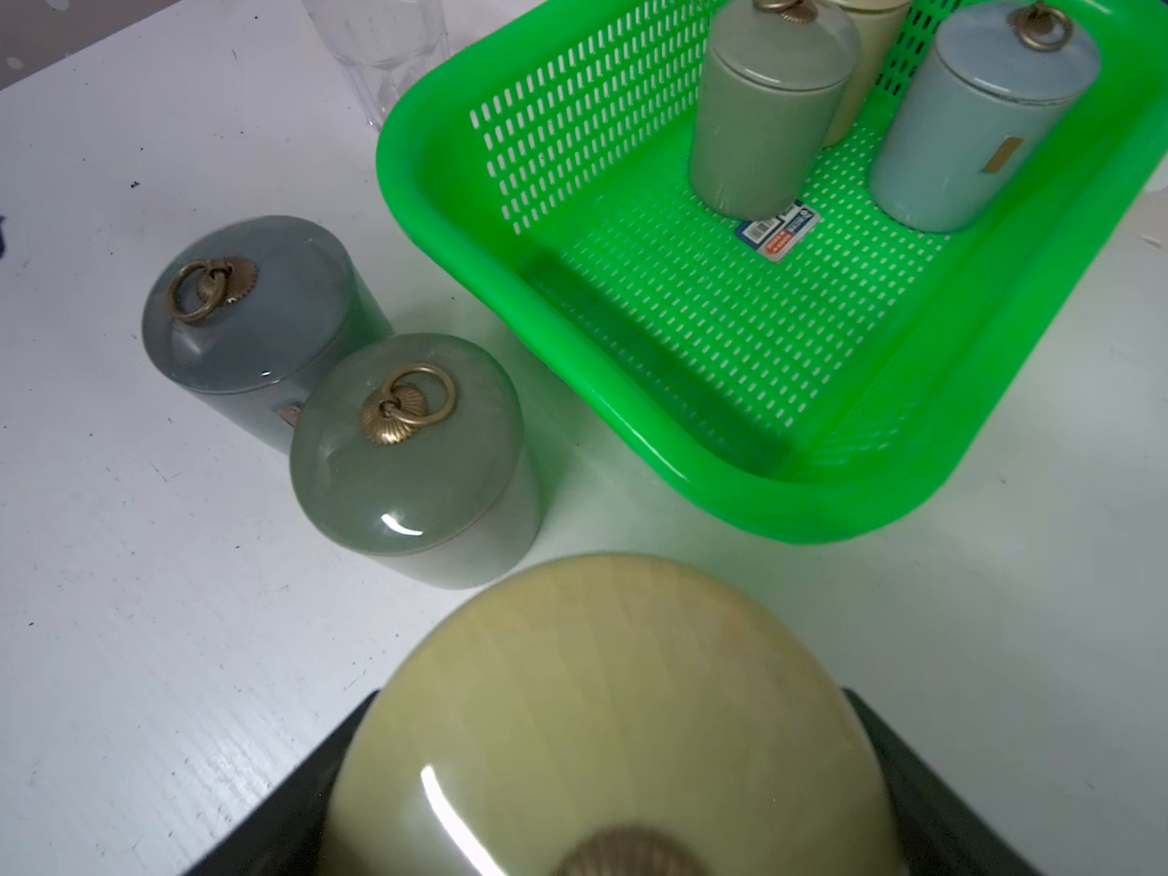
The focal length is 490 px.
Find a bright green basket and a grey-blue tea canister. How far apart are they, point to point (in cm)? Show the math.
Bright green basket: at (802, 385), depth ≈ 27.6 cm
Grey-blue tea canister: at (1011, 65), depth ≈ 24.5 cm
Gap in the image plane ≈ 17.3 cm
Depth gap = 27.6 - 24.5 = 3.1 cm
Straight-line distance = sqrt(gap in the image plane^2 + depth gap^2) = sqrt(17.3^2 + 3.1^2) = 17.6 cm
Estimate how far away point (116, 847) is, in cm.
19.3
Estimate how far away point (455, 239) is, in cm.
18.9
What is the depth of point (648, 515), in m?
0.25
